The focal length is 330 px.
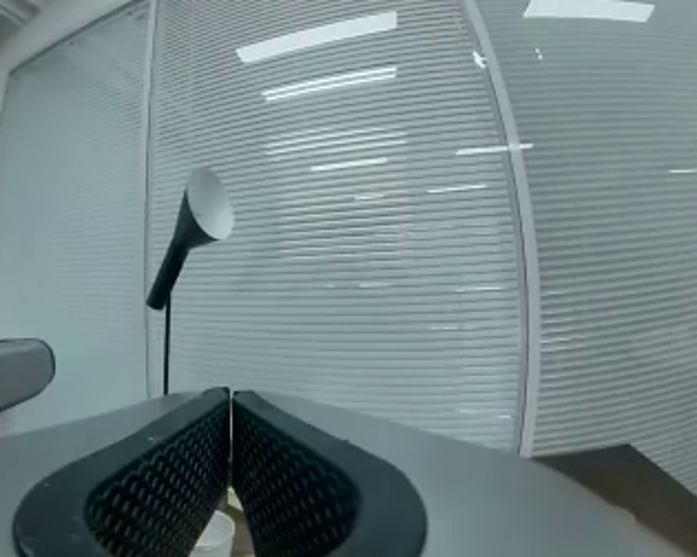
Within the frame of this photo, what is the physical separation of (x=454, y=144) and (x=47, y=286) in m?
1.473

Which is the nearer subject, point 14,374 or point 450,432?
point 14,374

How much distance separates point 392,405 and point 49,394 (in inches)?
49.79

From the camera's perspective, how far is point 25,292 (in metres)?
0.952

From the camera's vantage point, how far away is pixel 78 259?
928mm

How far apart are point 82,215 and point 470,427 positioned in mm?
1381

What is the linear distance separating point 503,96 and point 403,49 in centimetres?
29.4

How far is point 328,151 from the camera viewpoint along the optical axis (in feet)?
2.840

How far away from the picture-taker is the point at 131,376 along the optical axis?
928mm

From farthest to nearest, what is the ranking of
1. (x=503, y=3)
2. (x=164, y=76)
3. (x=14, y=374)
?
1. (x=164, y=76)
2. (x=503, y=3)
3. (x=14, y=374)

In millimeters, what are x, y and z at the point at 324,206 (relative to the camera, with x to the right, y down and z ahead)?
(-59, -187, 872)

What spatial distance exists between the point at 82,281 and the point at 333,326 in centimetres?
88.4

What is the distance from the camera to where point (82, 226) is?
922 millimetres

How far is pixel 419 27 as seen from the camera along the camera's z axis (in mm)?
831

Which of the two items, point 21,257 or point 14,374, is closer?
point 14,374

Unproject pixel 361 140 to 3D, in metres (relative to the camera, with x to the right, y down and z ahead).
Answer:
(0.049, -0.359, 0.857)

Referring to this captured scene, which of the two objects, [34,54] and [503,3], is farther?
[34,54]

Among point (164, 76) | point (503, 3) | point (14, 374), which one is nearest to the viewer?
point (14, 374)

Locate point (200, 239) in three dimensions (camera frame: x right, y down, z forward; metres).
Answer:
(-0.271, -0.068, 0.573)

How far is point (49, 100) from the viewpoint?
91.7cm

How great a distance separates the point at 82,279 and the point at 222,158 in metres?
0.683

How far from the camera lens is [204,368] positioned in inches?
36.02

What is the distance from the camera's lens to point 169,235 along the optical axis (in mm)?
911
